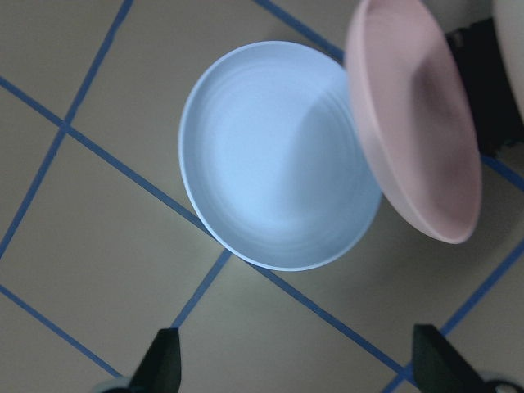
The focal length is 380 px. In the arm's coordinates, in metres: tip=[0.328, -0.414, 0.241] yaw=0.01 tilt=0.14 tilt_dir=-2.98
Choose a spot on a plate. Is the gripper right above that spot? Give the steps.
Plate: pixel (281, 184)
Going straight down, the gripper lands at: (310, 225)
Offset right in the image ~ -0.029 m
Offset up in the image ~ 0.040 m
Image right, in the arm's axes = (cos(yaw), sin(yaw)) = (cos(0.01), sin(0.01)) = (1.000, 0.010)
Image up, in the arm's axes = (-sin(yaw), cos(yaw)) = (-0.010, 1.000)
Move = offset right * image right + offset up * image up = -0.029 * (1.000, 0.010) + 0.040 * (-0.010, 1.000) = (-0.029, 0.040) m
Goal = tip + move = (0.328, -0.414) + (-0.029, 0.040) = (0.299, -0.374) m
Distance to move = sqrt((-0.029)**2 + 0.040**2) = 0.049 m
Lined up (within 0.02 m)? 0.049 >= 0.02, so no
